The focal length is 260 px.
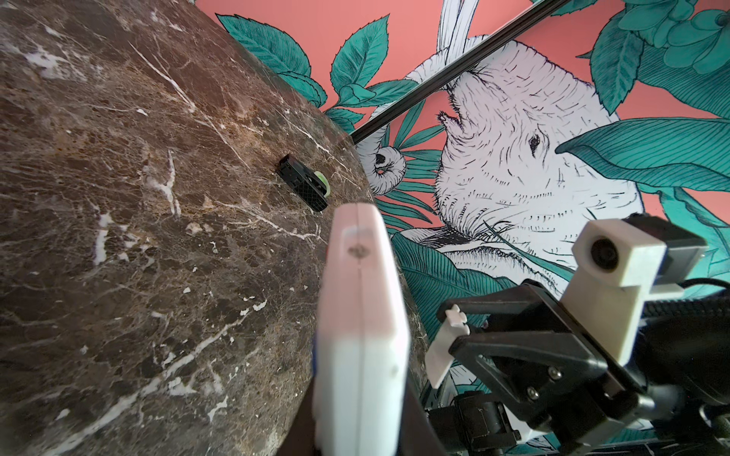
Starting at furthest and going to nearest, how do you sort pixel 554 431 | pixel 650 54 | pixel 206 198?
pixel 650 54 → pixel 206 198 → pixel 554 431

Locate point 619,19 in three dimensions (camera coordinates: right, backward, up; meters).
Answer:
(0.679, -0.660, 0.482)

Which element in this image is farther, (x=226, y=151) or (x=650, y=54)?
(x=650, y=54)

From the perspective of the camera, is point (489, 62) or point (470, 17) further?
point (489, 62)

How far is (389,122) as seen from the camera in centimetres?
92.3

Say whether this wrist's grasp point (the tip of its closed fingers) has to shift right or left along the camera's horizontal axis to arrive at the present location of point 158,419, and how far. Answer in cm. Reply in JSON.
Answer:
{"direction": "left", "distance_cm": 13.7}

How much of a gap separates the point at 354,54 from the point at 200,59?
412 mm

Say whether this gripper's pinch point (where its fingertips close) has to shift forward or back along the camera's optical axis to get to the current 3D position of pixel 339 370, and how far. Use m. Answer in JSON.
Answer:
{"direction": "back", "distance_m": 0.050}

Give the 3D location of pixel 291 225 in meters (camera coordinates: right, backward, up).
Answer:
(-0.102, -0.394, -0.009)

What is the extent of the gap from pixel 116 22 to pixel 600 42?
39.85 inches

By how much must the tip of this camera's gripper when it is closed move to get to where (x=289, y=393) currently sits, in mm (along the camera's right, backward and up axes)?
(-71, -179, -122)

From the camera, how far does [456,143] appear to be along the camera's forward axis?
817 millimetres

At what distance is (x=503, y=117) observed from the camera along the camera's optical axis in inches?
29.96

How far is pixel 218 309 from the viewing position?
244 millimetres

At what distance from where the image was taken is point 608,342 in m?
0.171

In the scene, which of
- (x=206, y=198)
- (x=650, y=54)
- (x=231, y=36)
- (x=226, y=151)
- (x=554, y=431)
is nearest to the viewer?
(x=554, y=431)

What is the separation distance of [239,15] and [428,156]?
61.1 cm

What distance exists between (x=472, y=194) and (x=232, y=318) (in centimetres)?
72.7

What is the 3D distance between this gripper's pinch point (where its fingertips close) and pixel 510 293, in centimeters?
16.1

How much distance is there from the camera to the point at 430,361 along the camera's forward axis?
19.6cm

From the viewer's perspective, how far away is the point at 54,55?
0.693ft

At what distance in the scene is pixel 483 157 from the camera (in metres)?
0.775

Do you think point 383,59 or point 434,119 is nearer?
point 383,59

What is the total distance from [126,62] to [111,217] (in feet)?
0.560

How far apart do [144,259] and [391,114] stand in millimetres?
841

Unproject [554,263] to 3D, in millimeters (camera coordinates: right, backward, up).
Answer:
(520, -673, -107)

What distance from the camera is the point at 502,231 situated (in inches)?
28.88
